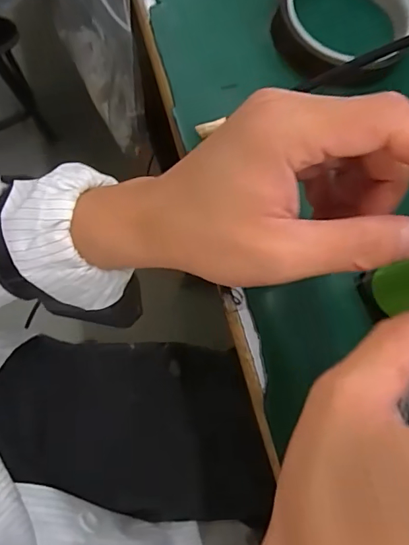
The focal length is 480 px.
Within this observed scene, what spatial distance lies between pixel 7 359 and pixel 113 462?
0.398 feet

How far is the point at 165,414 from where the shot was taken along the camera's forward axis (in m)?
0.38

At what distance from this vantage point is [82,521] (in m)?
0.37

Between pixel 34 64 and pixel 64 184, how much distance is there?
3.407 feet

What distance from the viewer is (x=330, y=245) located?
19.2 centimetres

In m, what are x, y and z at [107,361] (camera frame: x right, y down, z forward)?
(-0.083, 0.075, 0.402)

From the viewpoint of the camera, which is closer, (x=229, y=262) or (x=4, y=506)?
(x=229, y=262)

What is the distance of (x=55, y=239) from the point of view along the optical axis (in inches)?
9.03

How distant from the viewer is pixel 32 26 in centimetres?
100.9

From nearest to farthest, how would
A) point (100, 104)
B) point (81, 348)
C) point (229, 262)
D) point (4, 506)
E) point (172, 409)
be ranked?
point (229, 262), point (4, 506), point (172, 409), point (81, 348), point (100, 104)

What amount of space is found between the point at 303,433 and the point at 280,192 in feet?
0.29

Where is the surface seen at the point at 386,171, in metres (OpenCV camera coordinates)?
(0.075, -0.043, 0.207)

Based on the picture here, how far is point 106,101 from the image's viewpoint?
63.3 centimetres

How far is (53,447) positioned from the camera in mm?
375

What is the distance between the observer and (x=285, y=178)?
7.35 inches

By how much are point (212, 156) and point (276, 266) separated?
5.3 centimetres

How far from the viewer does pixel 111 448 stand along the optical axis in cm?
38.0

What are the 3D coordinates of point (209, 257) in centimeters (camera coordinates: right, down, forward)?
(0.2, -0.7, 20.0)

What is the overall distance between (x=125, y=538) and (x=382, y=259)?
30.1 cm

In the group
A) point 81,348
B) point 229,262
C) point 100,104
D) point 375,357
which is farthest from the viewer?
point 100,104

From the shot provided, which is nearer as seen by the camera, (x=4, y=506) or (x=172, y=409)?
(x=4, y=506)

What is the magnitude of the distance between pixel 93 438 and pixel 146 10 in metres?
0.32

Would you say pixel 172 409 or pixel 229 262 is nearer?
pixel 229 262
